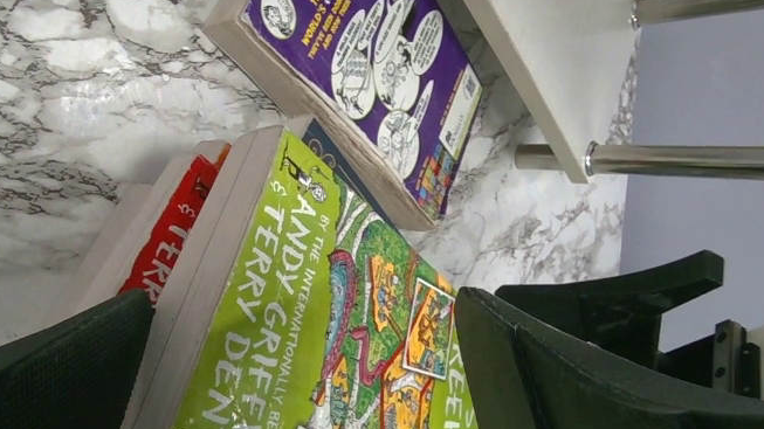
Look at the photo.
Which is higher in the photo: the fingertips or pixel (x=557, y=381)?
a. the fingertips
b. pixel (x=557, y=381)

a

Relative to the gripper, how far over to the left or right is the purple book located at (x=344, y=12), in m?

0.019 m to the right

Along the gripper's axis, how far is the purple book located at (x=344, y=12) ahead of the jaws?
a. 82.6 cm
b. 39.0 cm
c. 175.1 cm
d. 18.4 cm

d

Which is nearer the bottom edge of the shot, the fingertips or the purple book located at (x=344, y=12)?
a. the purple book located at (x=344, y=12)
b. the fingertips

b

